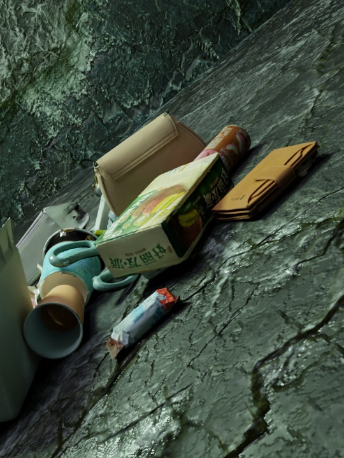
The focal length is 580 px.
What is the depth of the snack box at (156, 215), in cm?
82.6
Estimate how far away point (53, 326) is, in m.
0.78
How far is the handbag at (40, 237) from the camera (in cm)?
123.2
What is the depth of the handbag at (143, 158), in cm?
105.1
